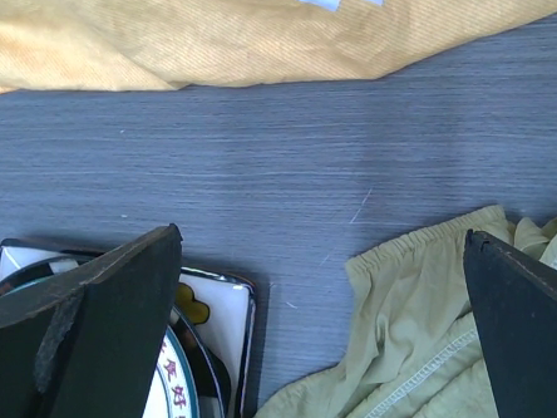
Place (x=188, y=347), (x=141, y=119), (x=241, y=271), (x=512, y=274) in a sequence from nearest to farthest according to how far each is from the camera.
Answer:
(x=512, y=274), (x=188, y=347), (x=241, y=271), (x=141, y=119)

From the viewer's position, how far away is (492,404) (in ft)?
0.863

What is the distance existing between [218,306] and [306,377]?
0.073 meters

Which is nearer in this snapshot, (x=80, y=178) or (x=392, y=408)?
(x=392, y=408)

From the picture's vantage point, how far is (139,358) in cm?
12.5

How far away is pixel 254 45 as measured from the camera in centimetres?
30.3

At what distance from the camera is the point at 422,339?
259 millimetres

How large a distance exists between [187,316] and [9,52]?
246mm

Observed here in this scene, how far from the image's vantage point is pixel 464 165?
298 mm

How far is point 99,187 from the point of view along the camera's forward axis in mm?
385

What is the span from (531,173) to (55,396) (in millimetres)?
279

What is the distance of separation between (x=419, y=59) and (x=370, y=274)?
0.142m

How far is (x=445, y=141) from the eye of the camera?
30.2 cm

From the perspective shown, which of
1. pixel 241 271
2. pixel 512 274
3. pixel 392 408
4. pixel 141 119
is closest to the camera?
pixel 512 274

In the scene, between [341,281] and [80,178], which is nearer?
[341,281]

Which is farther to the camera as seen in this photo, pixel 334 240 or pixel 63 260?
pixel 63 260

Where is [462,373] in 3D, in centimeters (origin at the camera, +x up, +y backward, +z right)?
(-9.3, -27.3, 10.4)

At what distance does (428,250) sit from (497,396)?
0.564 ft

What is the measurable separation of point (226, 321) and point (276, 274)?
0.146ft

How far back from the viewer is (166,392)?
32.4cm

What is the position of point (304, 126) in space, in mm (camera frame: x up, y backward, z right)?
(57, -334, 18)

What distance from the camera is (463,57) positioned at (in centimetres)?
30.0

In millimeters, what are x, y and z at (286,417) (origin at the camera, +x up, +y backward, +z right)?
(-133, -321, 6)
